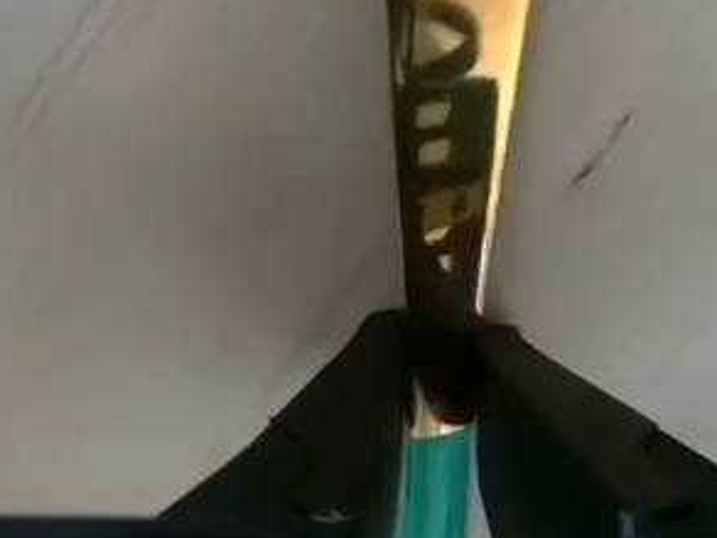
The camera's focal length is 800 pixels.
The distance of the gold blade at pixel 438,354 from the teal-handled gold knife at pixel 462,23 is about 0.039 m.
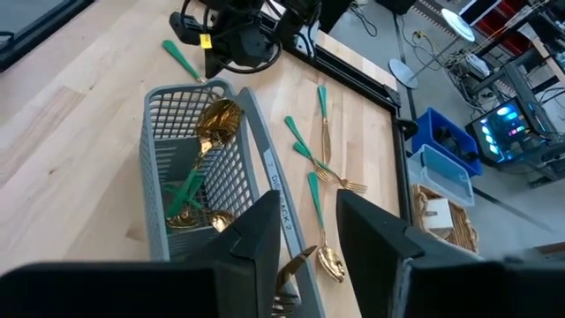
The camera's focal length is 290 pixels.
The distance of pixel 141,198 from pixel 265,303 is about 0.362 m.
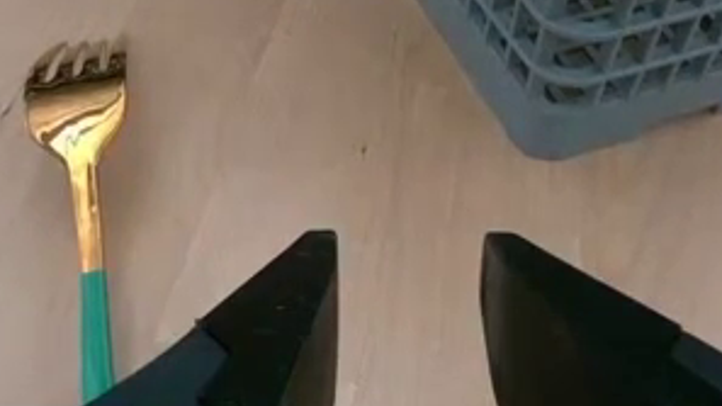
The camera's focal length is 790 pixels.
The distance of pixel 215,30 from the fork at pixel 81,168 is about 0.075 m.
